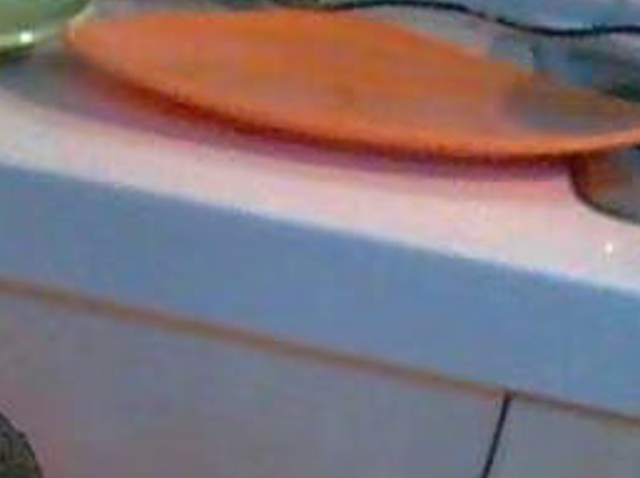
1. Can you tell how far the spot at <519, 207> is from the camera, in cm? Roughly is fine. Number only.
34
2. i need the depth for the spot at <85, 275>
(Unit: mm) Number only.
305
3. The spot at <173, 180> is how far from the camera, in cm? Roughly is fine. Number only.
31
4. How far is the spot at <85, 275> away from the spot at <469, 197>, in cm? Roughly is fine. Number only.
13
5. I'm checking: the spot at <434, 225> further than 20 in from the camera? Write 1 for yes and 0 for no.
0
